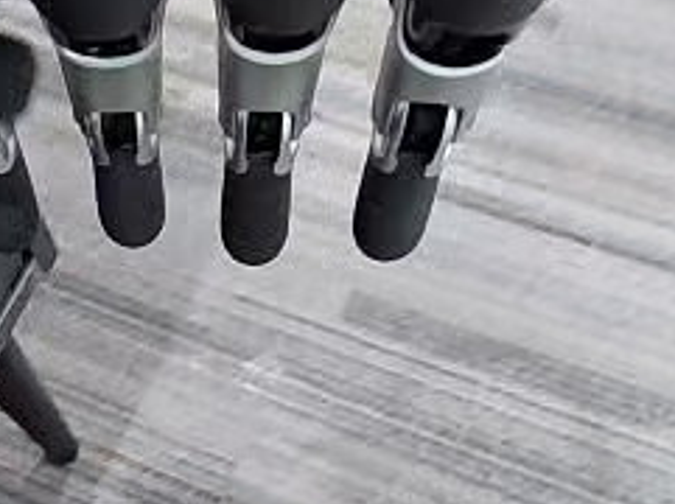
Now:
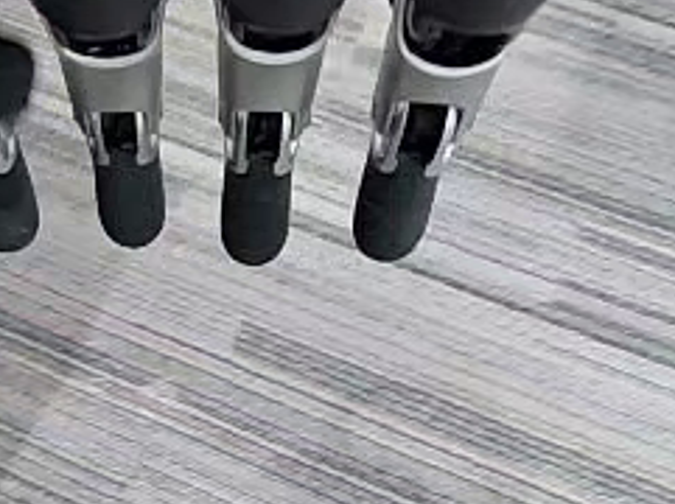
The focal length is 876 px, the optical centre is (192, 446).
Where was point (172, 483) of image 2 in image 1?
[283, 460]
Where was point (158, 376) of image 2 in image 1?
[263, 350]
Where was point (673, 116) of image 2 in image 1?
out of view
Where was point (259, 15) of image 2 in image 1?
on the gripper
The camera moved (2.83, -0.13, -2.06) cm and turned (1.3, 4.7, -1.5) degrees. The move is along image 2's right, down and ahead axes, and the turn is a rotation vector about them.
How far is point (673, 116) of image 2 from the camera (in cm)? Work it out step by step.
Same point in image 1: out of view, so can't triangulate
Estimated depth ≈ 76.1 cm
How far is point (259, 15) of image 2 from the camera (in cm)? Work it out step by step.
Same point in image 1: it moves with the camera, so can't triangulate
Estimated depth ≈ 13.7 cm
